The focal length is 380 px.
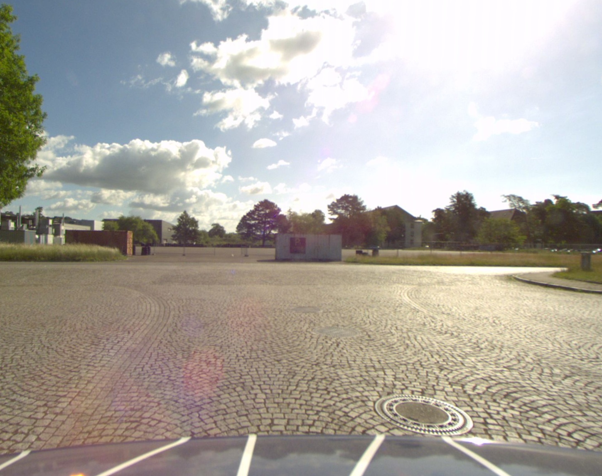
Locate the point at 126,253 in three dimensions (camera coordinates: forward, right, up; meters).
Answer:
(35.81, -17.62, -1.56)

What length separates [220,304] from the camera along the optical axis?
32.0 feet

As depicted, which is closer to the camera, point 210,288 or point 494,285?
point 210,288

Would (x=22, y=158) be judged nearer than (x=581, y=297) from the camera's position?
No

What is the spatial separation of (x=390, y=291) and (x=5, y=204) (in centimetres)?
1754

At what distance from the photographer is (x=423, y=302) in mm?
11138

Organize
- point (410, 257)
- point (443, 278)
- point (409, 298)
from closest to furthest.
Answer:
point (409, 298)
point (443, 278)
point (410, 257)

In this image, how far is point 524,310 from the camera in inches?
389

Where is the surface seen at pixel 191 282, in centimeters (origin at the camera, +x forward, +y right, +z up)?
(1470, -451, -178)

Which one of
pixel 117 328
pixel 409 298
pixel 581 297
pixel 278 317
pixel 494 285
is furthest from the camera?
pixel 494 285

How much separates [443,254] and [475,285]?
2257 cm

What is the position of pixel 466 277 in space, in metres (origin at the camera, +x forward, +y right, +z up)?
(20.28, 8.10, -2.01)

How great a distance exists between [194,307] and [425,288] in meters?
8.64

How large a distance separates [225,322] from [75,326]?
293 centimetres

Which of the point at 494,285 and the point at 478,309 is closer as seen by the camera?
the point at 478,309

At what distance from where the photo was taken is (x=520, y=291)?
46.4 feet

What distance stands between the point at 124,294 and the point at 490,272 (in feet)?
70.5

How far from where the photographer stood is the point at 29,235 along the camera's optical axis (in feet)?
113

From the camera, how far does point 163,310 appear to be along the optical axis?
8730mm

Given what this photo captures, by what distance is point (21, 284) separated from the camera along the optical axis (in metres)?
12.8

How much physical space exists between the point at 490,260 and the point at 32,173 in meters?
35.1

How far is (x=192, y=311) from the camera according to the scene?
8800 mm

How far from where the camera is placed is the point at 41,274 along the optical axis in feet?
54.8
